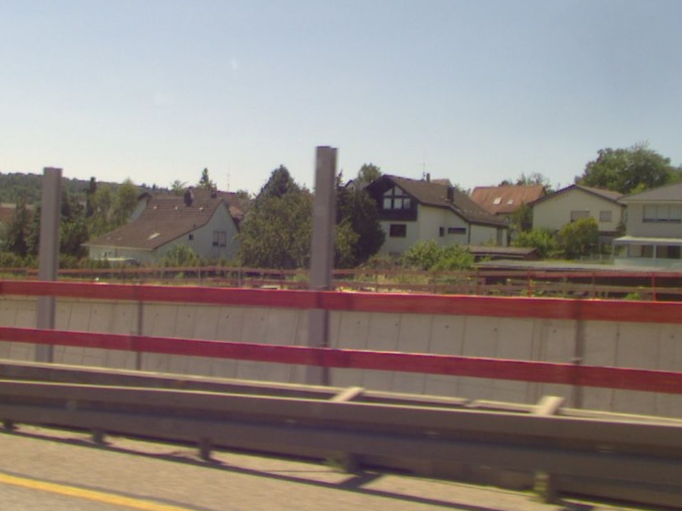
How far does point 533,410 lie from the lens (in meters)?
31.5

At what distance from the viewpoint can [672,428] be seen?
97.0 ft

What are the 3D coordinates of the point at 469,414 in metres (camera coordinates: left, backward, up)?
(-4.56, -32.46, -5.54)

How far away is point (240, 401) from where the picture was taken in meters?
36.9

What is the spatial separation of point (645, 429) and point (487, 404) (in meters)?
5.26

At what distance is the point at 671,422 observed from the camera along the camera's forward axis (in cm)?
2961

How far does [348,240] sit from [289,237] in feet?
20.2

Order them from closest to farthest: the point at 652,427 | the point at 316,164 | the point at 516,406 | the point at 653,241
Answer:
the point at 316,164
the point at 652,427
the point at 516,406
the point at 653,241

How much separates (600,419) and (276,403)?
12.6 metres

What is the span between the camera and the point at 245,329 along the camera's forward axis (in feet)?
123

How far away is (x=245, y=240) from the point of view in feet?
230

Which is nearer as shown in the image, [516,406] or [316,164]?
[316,164]

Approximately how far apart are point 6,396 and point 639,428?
1040 inches

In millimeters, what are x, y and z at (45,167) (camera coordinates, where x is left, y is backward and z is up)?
(4819, -13744, 1378)

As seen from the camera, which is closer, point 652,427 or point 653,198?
point 652,427

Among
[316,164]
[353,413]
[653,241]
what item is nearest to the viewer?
[316,164]

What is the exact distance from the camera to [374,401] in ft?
112

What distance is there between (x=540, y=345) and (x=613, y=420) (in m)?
3.38

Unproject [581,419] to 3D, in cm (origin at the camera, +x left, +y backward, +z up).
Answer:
(-803, -3078, -530)

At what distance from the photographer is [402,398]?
111 ft

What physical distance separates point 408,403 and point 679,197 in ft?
151

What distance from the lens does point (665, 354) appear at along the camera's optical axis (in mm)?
30100

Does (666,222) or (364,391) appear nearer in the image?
(364,391)
